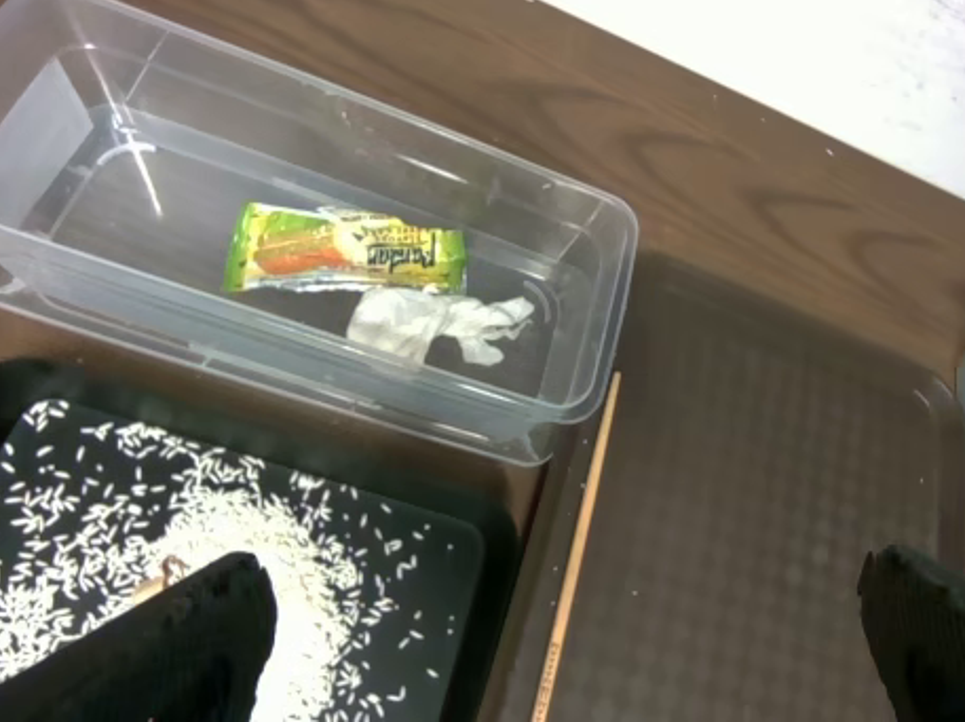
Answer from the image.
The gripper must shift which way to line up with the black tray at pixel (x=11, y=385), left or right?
From the hand's current position, the black tray at pixel (x=11, y=385) is to the left.
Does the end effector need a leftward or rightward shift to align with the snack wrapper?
The side of the gripper that the snack wrapper is on is the left.
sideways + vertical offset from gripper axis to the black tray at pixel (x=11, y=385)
The in-plane displacement from the gripper axis to the black tray at pixel (x=11, y=385) amounts to 27.9 cm left and 9.9 cm down.
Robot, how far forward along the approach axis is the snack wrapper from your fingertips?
Moving straight along its axis, the tool tip reaches the level of the snack wrapper after 32.1 cm.
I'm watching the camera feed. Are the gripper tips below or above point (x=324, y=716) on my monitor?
The gripper tips appear above point (x=324, y=716) in the image.
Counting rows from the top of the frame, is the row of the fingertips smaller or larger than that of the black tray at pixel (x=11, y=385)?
The row number is larger for the fingertips.
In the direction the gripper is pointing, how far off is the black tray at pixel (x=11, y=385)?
Projected onto the approach axis, the distance from the fingertips to the black tray at pixel (x=11, y=385) comes to 22.8 cm.
